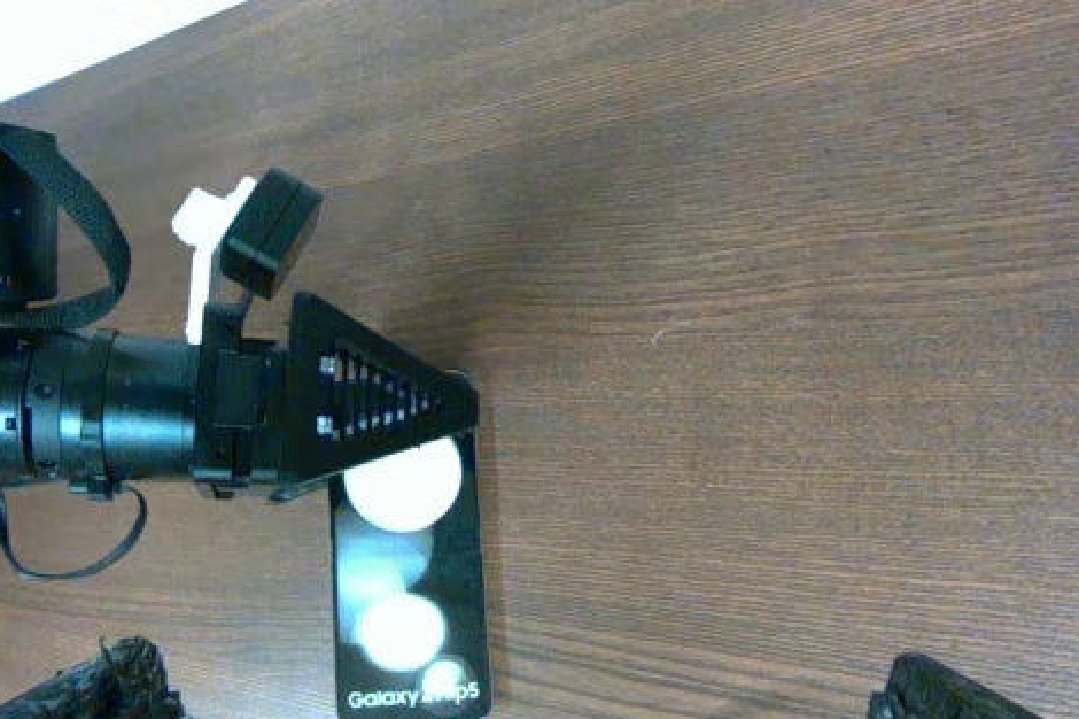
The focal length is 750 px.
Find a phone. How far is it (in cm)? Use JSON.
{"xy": [412, 658], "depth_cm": 35.8}
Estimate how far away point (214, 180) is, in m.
0.49
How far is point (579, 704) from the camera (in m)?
0.33
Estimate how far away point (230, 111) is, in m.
0.49
